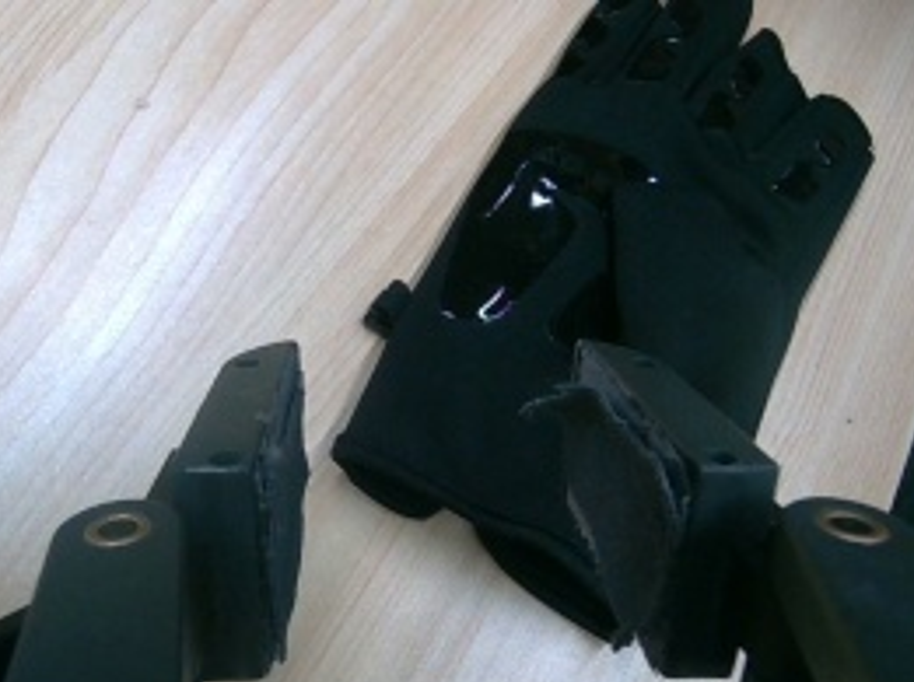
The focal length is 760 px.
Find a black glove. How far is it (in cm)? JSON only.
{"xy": [646, 225], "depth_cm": 20.4}
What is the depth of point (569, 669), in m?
0.179
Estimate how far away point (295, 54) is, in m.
0.227
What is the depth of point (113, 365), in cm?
18.7
